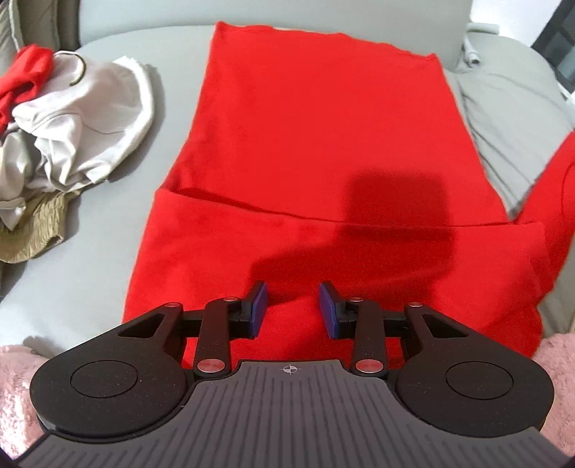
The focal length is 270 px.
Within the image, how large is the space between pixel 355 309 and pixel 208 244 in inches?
4.25

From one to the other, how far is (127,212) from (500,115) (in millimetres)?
538

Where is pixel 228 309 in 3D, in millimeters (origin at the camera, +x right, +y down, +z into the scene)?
(-25, 32, 97)

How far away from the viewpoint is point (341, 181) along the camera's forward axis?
24.2 centimetres

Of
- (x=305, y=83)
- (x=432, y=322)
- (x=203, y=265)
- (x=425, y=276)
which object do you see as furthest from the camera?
(x=305, y=83)

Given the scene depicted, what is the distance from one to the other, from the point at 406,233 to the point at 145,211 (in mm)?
220

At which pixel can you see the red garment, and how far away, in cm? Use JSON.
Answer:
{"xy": [323, 144], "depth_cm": 26.1}

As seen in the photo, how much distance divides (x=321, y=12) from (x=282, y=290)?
0.478 meters

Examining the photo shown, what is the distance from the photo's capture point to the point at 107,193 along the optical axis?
20.4 cm

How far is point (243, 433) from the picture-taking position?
0.040m

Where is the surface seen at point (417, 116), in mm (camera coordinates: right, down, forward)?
(163, -145, 306)

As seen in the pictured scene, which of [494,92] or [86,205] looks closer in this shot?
[86,205]

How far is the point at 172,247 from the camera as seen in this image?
163mm

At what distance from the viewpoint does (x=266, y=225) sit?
18.9 centimetres

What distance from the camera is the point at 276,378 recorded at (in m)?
0.054

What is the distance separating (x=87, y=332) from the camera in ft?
0.475

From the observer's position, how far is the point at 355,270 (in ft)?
0.613

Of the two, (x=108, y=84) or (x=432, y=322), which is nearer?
(x=432, y=322)

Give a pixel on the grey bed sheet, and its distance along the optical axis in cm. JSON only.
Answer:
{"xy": [173, 151], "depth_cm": 24.0}
